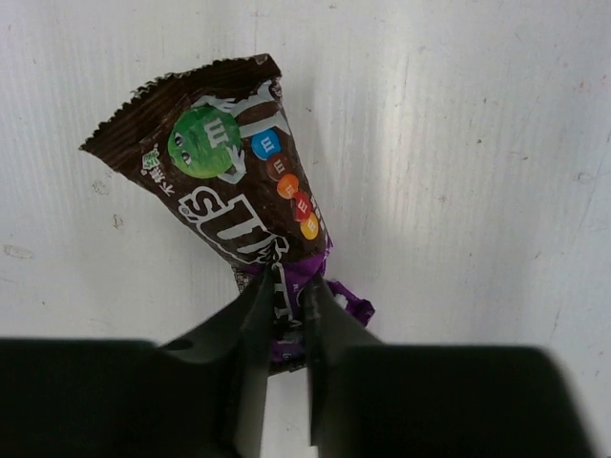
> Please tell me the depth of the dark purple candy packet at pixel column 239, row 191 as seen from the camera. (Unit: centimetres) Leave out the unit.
11.1
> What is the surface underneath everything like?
It is a plain whitish surface with scattered scuffs and small marks.
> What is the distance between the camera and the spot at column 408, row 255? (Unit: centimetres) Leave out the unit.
14.5
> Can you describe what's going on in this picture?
A brown and purple M&M's candy packet lies on a pale, scuffed surface, seen from above. The dark fingers of a gripper reach in from the bottom edge, around the lower end of the packet. The packet is printed with a green candy character and a row of colourful candies.
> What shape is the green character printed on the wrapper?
The green character has a rounded, candy-like body.
